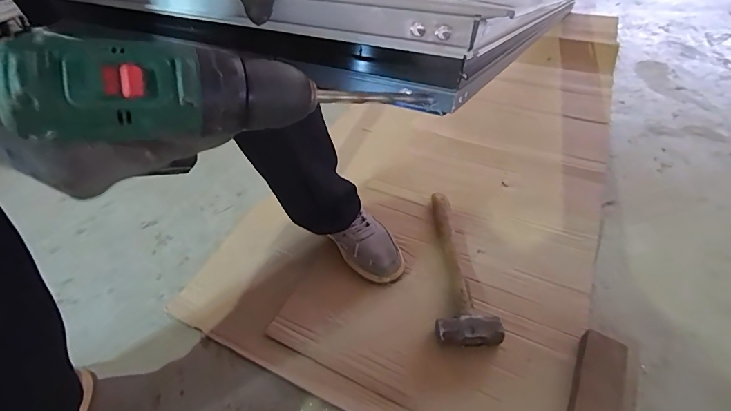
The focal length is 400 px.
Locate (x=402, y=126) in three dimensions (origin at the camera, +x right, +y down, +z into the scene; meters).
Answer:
(0.106, -0.232, 1.175)

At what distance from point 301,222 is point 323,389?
288 millimetres

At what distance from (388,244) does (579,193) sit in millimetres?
477

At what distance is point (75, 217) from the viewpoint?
2.857 ft

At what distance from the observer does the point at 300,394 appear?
64.1 centimetres

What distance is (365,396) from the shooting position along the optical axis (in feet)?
2.085

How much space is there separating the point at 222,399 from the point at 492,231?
613 mm

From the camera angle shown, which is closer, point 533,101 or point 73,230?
point 73,230

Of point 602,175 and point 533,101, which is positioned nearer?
point 602,175

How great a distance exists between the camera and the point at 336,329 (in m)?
0.716

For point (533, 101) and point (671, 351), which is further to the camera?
point (533, 101)

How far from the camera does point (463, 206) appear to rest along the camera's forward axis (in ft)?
3.057

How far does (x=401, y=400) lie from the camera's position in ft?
2.071

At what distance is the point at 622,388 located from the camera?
0.620 metres

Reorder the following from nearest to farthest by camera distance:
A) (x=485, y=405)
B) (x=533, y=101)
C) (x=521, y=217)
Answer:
(x=485, y=405) → (x=521, y=217) → (x=533, y=101)

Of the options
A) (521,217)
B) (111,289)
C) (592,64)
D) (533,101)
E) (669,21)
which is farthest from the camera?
(669,21)

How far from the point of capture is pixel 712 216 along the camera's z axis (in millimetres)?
899

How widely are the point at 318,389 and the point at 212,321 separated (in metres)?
0.243

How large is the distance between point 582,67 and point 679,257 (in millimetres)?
783

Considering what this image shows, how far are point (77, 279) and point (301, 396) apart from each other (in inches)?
20.31

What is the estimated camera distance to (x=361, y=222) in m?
0.800

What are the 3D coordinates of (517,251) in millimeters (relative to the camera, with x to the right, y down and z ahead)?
(306, 93, 839)

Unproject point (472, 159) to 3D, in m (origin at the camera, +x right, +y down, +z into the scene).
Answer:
(0.273, -0.120, 1.046)
